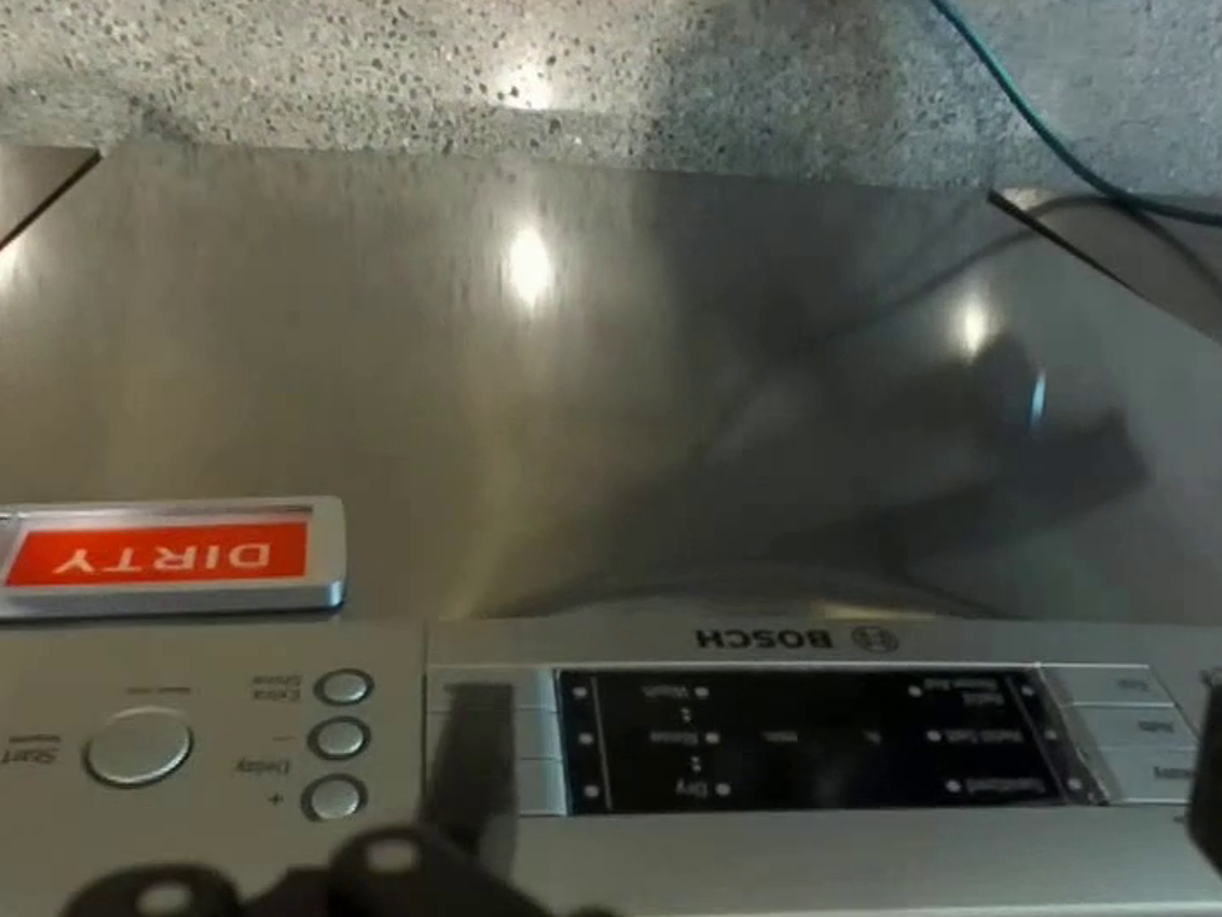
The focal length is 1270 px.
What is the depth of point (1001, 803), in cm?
27.5
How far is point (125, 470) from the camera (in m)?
0.397
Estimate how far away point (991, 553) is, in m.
0.391
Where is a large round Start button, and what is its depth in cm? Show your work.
Position in the image: (138, 746)
Edge pixels: (81, 749), (192, 749)
Apparent size = 192 - 81 = 111 px
Real size ≈ 2.3 cm
Depth = focal length × real size / apparent size = 1270 × 2.3 / 111 = 26.3 cm
